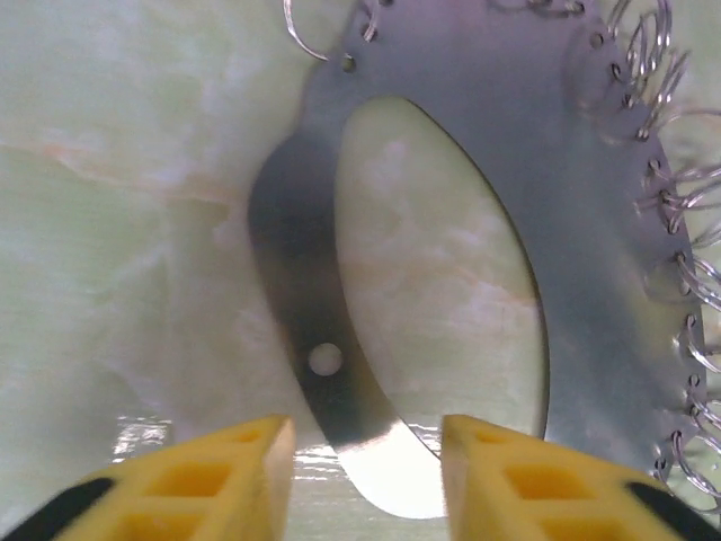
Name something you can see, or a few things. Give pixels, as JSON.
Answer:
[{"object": "keyring", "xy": [304, 282]}]

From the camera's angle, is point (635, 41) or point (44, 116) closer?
point (44, 116)

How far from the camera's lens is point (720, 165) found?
134 mm

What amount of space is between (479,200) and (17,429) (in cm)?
12.9

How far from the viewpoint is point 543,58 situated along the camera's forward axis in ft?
0.398

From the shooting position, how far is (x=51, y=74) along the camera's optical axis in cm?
10.1

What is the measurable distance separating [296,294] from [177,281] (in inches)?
1.16

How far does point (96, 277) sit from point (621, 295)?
0.472 ft

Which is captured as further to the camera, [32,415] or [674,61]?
[674,61]

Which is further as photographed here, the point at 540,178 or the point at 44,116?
the point at 540,178

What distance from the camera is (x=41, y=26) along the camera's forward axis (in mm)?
100

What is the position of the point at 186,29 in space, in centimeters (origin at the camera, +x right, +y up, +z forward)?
(-4.2, 5.8, 10.5)

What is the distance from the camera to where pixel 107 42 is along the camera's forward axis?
0.336 ft

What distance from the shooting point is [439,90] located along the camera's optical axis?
117mm

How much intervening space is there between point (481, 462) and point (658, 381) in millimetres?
98

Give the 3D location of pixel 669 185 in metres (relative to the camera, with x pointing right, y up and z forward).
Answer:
(0.093, 0.025, 0.131)

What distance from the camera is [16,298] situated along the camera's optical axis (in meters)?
0.103

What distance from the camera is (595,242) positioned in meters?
0.128
